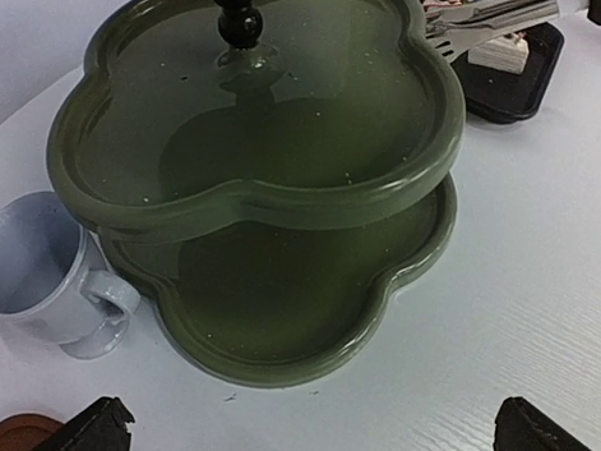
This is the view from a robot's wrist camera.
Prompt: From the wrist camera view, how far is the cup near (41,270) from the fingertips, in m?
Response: 0.250 m

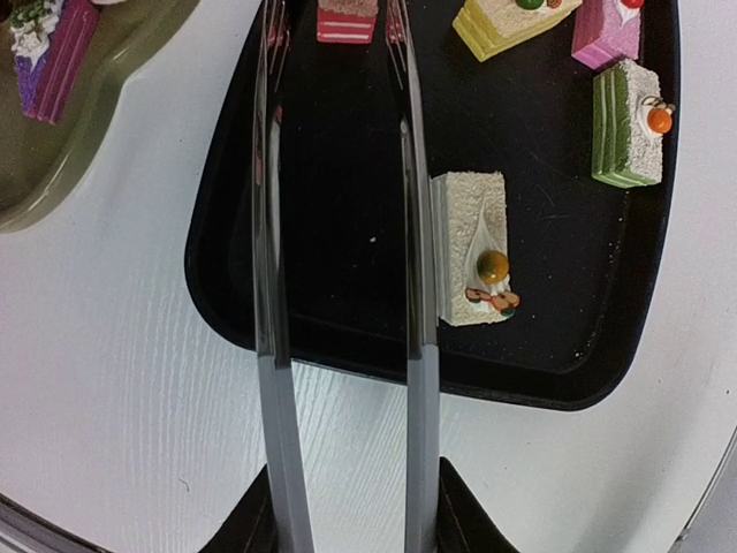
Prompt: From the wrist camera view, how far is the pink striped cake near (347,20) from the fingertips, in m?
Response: 0.177 m

